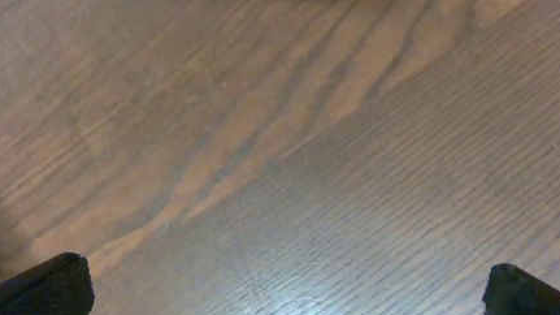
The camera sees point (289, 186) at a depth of 0.270 meters.
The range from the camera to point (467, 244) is 0.260 meters.
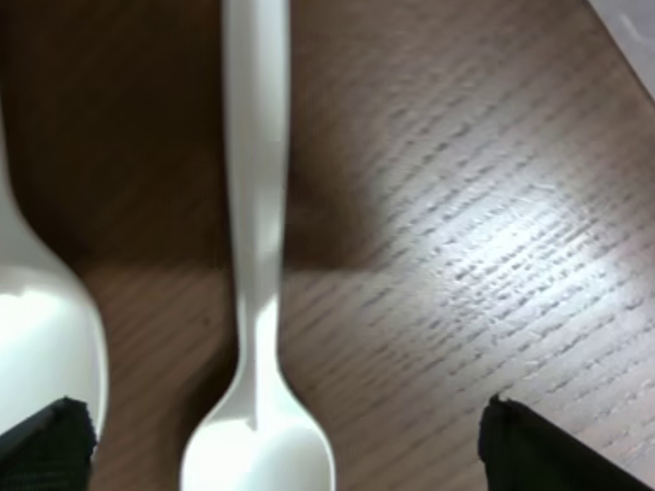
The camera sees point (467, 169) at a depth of 0.120 meters.
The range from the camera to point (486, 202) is 0.124 meters.
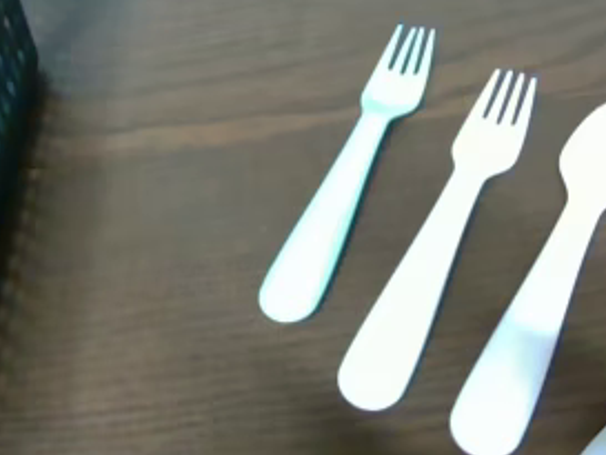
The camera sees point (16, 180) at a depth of 0.324 meters.
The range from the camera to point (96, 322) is 0.268 meters.
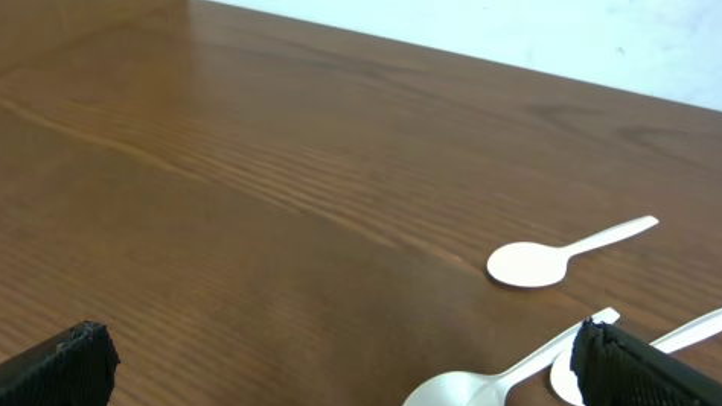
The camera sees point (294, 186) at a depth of 0.382 meters.
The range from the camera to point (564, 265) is 0.332 meters.
